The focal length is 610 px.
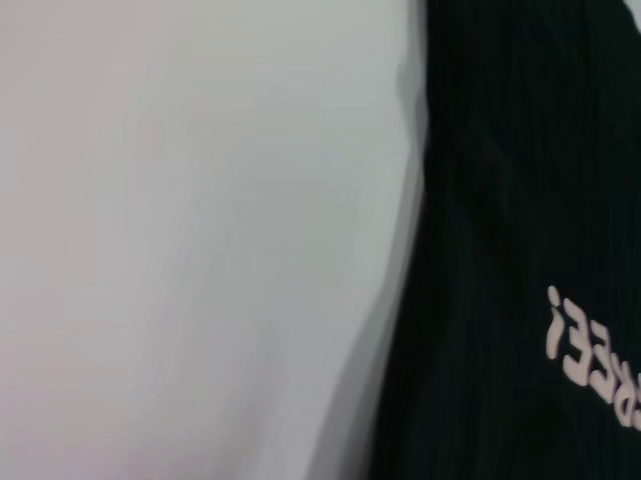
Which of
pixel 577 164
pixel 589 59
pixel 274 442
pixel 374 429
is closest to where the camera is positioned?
pixel 274 442

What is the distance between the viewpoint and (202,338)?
0.631 feet

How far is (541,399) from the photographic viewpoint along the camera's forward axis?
346mm

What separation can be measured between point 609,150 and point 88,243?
491mm

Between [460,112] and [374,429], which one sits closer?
[374,429]

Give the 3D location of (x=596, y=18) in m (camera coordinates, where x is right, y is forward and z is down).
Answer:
(0.271, 0.591, -0.217)

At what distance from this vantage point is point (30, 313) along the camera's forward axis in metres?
0.156

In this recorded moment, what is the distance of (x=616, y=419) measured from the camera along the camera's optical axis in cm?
41.7

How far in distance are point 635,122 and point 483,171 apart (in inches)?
14.78

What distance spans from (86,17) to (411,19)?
20.4cm

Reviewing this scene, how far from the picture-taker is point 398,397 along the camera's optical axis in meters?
0.256

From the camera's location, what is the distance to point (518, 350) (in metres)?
0.340

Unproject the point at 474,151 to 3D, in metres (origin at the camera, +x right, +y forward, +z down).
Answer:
(0.086, 0.328, -0.050)

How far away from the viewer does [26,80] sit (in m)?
0.169

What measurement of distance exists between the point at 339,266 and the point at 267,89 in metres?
0.076

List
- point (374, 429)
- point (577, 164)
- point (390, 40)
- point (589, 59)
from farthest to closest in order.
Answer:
point (589, 59) → point (577, 164) → point (390, 40) → point (374, 429)

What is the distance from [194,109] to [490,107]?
0.751ft

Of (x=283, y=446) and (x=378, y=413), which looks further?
(x=378, y=413)

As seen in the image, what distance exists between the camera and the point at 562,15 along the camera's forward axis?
1.701 feet

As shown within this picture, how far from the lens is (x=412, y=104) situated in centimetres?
32.2

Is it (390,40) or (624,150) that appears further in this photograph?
(624,150)

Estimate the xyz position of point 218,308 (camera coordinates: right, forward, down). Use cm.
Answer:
(-3.1, 20.0, 2.1)

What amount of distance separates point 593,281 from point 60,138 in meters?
0.390
